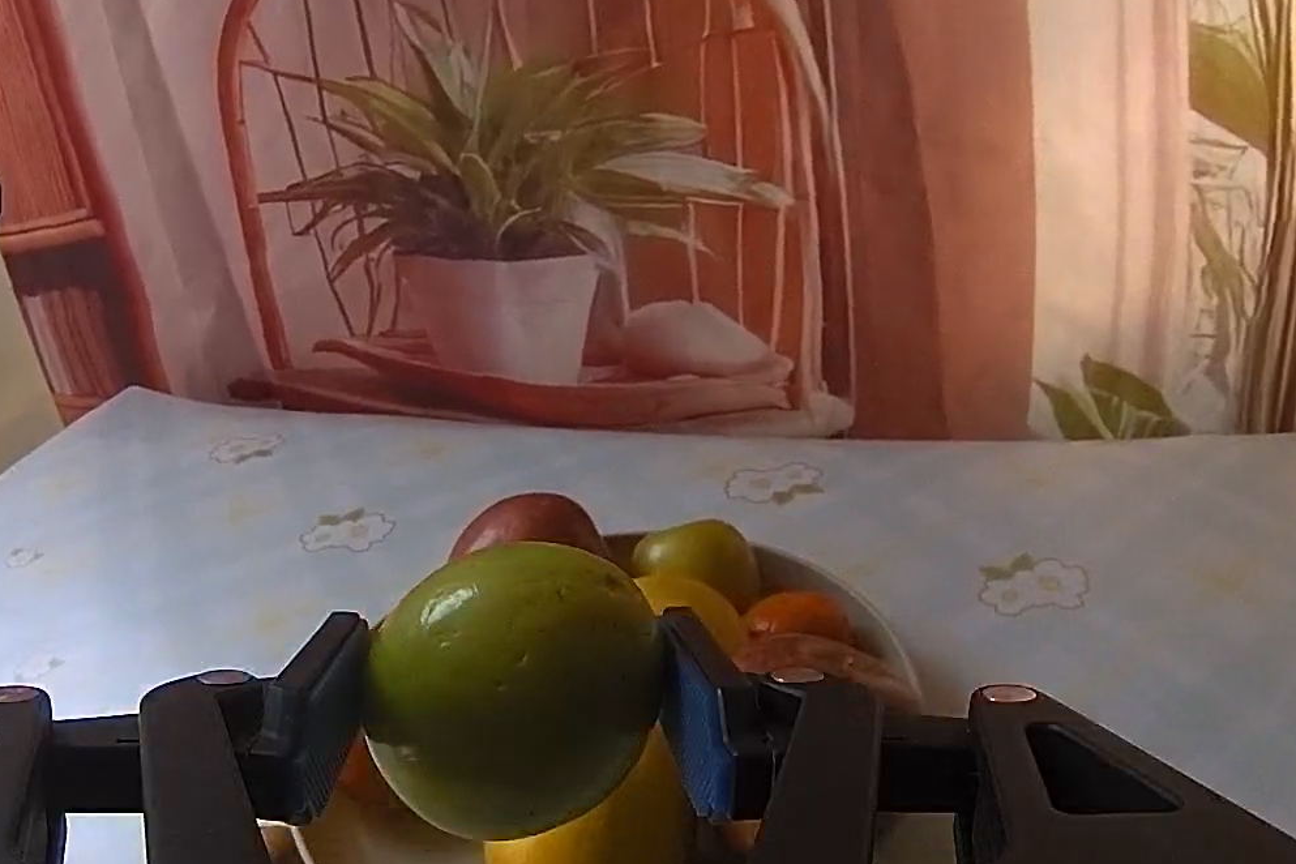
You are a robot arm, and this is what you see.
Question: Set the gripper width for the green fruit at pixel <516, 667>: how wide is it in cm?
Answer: Roughly 3.8 centimetres.

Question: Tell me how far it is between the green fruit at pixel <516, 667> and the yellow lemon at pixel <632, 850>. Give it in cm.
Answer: Roughly 11.8 centimetres.

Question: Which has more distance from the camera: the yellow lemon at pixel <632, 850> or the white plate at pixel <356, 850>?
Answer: The white plate.

